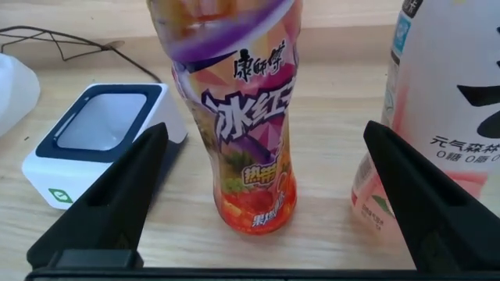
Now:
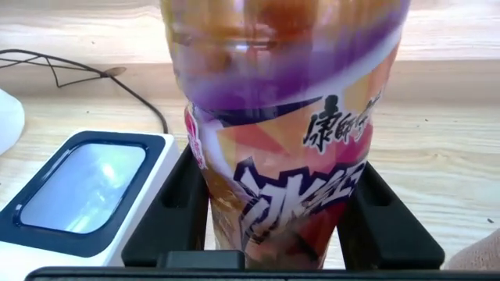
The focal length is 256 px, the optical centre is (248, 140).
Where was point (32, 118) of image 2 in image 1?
[45, 88]
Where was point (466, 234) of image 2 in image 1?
hidden
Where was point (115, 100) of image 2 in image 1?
[117, 69]
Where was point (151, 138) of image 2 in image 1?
[150, 87]
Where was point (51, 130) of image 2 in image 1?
[63, 96]
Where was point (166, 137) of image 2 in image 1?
[162, 85]
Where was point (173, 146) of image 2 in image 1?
[168, 91]
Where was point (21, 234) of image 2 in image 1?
[60, 153]
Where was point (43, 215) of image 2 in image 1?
[75, 142]
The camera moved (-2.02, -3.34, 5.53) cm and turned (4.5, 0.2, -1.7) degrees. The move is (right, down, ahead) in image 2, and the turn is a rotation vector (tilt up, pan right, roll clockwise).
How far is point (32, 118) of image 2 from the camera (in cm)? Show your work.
In image 1: (45, 88)
Lens distortion: small
With the camera's turn undone = (45, 88) rotated by (-4.5, -0.2, 1.7) degrees = (48, 103)
Disparity in x = 48 - 32 = 16 px
Pixels from centre = 48 - 248 = -200 px
Depth = (focal length * move right - pixels from centre * move ahead) / disparity = (256 * (-2.02) - (-200) * 5.53) / 16 = (-517.12 - (-1106)) / 16 = 588.88 / 16 = 36.8 cm
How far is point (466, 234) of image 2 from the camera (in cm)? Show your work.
In image 1: hidden, so can't triangulate
Estimated depth ~ 18.7 cm
